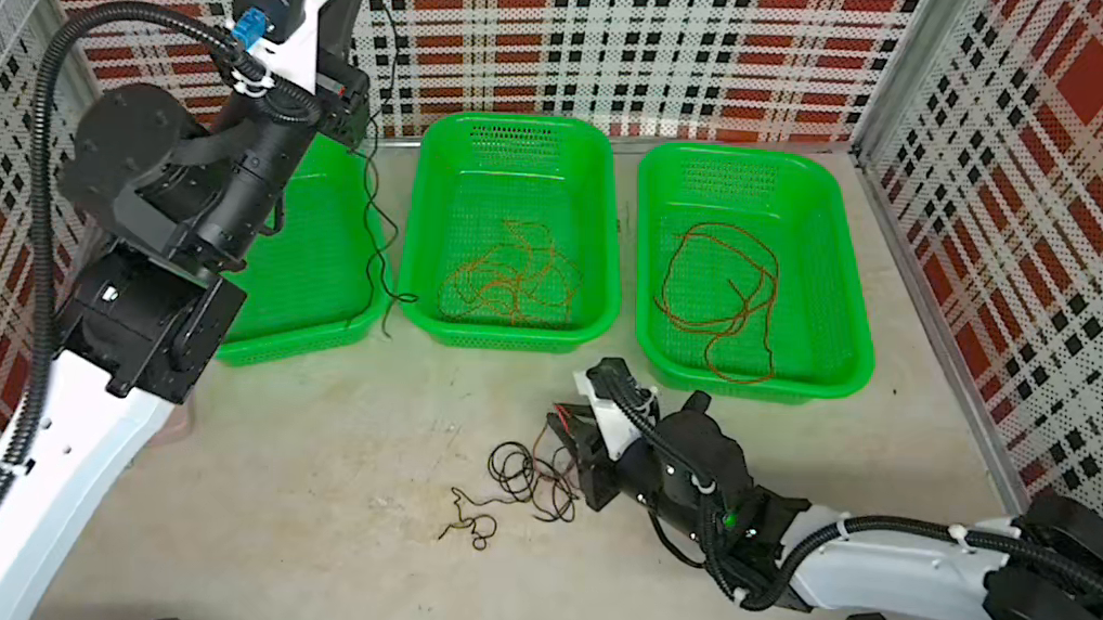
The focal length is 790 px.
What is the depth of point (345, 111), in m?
0.467
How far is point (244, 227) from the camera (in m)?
0.466
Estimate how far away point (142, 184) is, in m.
0.380
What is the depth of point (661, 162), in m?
1.104
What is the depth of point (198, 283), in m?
0.451
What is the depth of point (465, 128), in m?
1.144
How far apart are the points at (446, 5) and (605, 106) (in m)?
0.316
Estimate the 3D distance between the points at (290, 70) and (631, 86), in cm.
84.3
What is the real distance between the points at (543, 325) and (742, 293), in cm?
27.2
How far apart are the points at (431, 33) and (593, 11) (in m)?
0.228
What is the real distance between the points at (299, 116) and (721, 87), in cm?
90.3
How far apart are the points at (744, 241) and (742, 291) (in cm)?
8.9
